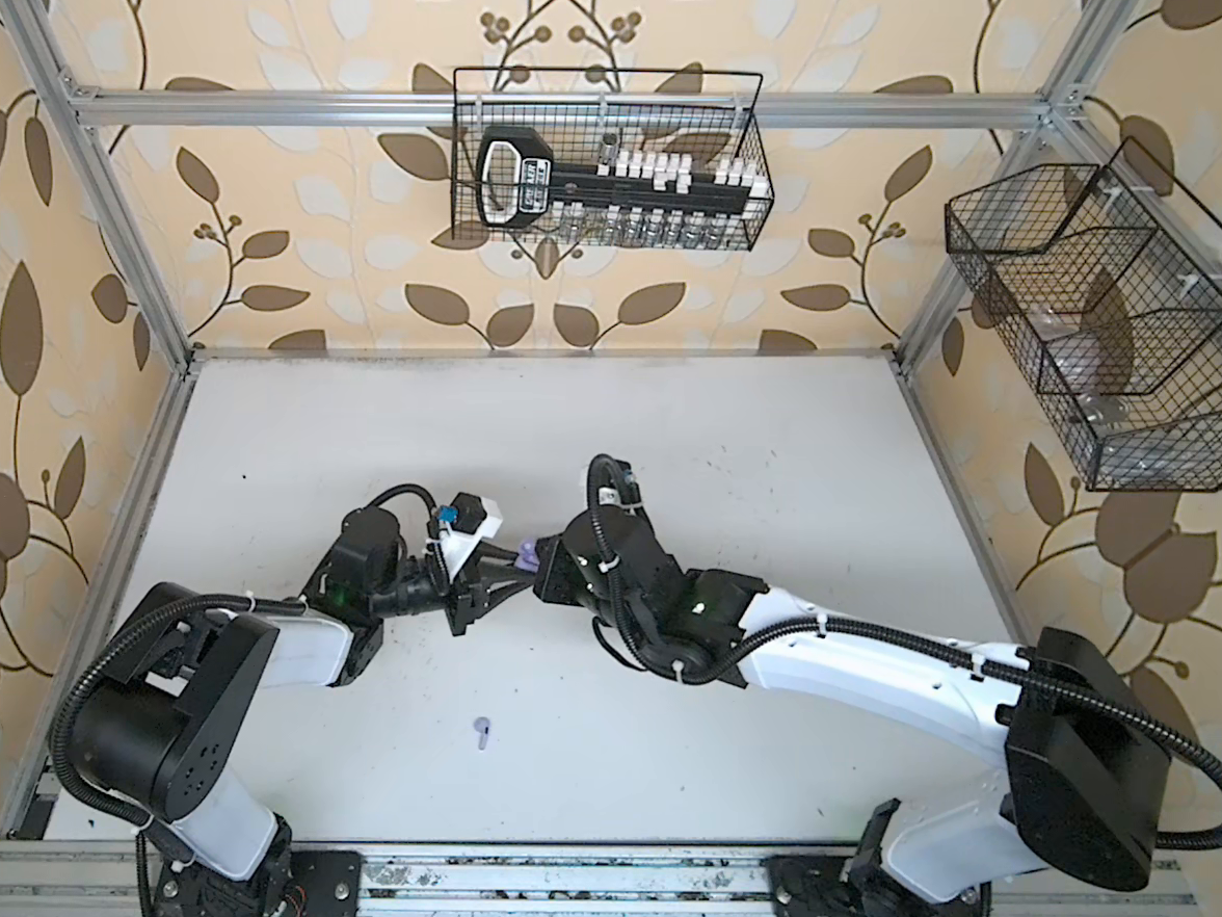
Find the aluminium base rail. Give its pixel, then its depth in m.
(1081, 897), 0.764 m
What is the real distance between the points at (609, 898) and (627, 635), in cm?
33.2
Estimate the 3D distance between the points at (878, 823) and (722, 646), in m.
0.274
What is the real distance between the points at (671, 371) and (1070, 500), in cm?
53.8
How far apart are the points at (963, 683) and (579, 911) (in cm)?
46.7
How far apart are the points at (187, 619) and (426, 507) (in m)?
0.279
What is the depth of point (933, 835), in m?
0.578
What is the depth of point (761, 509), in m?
1.045
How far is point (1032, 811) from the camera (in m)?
0.443
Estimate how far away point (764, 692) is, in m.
0.566
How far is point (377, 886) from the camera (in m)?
0.764
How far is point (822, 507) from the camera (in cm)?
104.0
